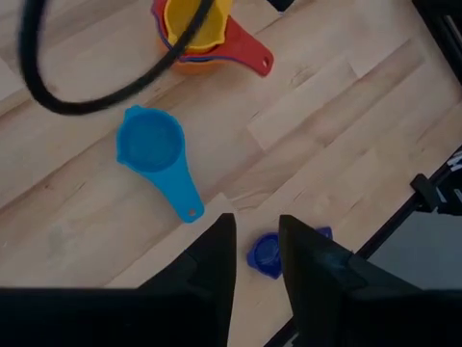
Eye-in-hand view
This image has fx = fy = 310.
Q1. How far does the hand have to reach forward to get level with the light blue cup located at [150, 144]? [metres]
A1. 0.251

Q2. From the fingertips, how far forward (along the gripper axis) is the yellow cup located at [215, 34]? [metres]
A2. 0.271

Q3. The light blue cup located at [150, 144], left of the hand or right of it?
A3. left

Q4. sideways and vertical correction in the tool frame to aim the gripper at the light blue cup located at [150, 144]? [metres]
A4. left by 0.105 and down by 0.032

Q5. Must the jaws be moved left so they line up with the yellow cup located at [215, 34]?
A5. Yes.

